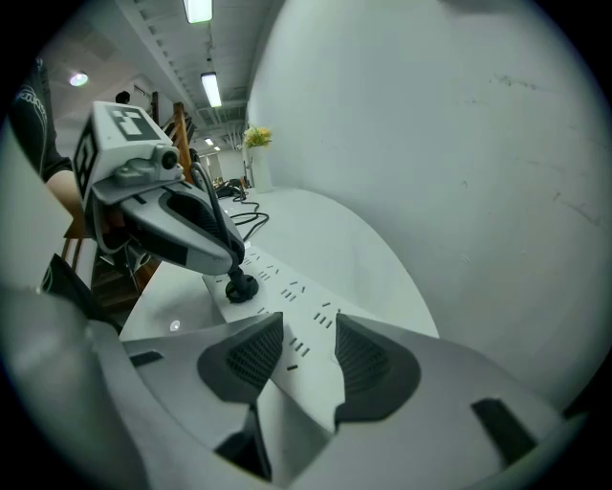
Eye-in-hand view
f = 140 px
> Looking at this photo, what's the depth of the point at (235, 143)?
3.566 m.
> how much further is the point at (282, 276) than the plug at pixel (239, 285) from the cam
0.035 m.
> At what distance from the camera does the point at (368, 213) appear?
0.405 m.
